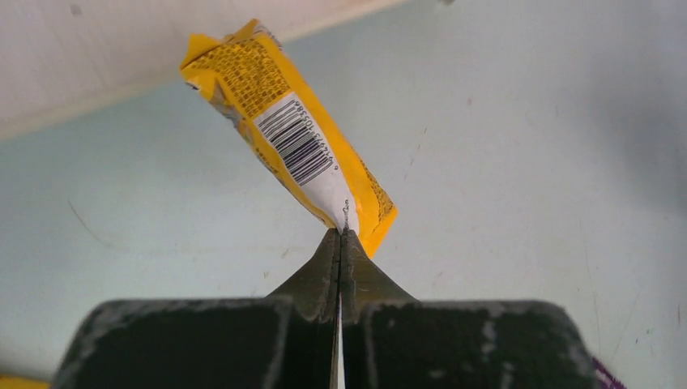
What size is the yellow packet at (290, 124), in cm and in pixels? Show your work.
True size ≈ 10.7 cm
Endpoints: (209, 37), (388, 228)
Size in pixels = √((388 - 209)² + (228 - 37)²) = 262 px
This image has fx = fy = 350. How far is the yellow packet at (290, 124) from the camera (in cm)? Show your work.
Depth = focal length × true size / size in pixels = 350 × 10.7 / 262 = 14.3 cm
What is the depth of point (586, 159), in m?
0.35
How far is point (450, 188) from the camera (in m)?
0.30
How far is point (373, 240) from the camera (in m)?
0.15
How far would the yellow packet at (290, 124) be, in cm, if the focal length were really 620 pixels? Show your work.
Depth = focal length × true size / size in pixels = 620 × 10.7 / 262 = 25.3 cm
